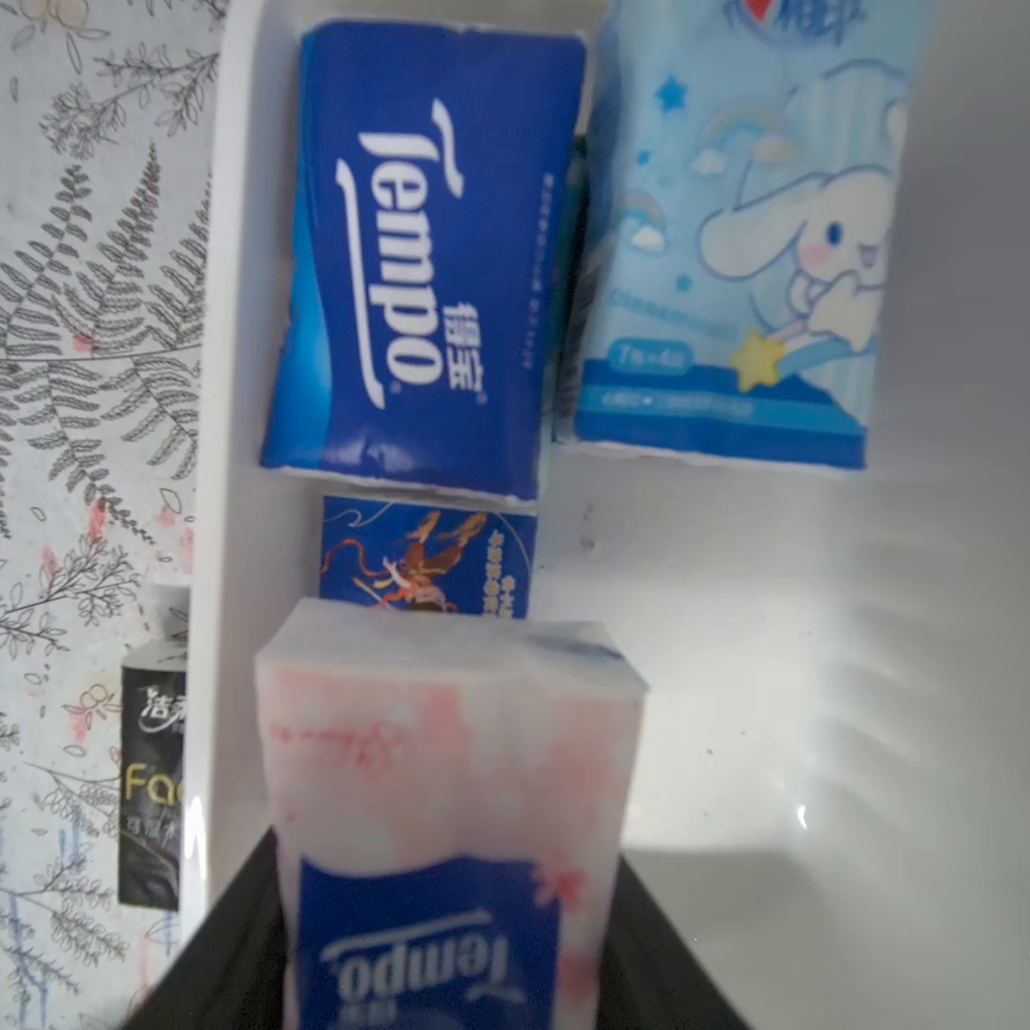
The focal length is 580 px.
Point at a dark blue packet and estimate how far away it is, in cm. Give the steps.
Pixel: (438, 112)
Opposite edges: (294, 241), (552, 269)
Size in the image = √((552 - 294)² + (269 - 241)²) = 260 px
Real size ≈ 4.4 cm
Distance = focal length × real size / size in the image = 580 × 4.4 / 260 = 9.8 cm
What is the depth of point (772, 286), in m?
0.094
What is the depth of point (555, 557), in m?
0.159
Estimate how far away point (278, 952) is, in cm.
7.1
